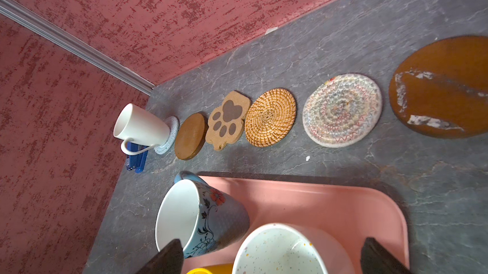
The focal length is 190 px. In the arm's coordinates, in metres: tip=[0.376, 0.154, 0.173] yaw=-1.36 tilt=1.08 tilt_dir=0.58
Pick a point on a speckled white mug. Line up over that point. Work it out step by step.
Speckled white mug: at (280, 271)
Going straight down, the gripper lands at: (319, 251)
Gap right in the image ≈ -0.075 m
Gap up in the image ≈ -0.018 m
Image right, in the arm's axes = (cos(yaw), sin(yaw)) = (cos(-1.36), sin(-1.36)) = (0.209, -0.978)
Image up, in the arm's axes = (-sin(yaw), cos(yaw)) = (0.978, 0.209)
Move = gap right · image right + gap up · image up = -0.075 · (0.209, -0.978) + (-0.018) · (0.978, 0.209) = (-0.033, 0.070) m
Goal = tip + move = (0.376, 0.154) + (-0.033, 0.070) = (0.343, 0.224) m
Length of the move = √((-0.033)² + 0.070²) = 0.077 m
Already lined up (within 0.02 m)? 0.077 ≥ 0.02, so no
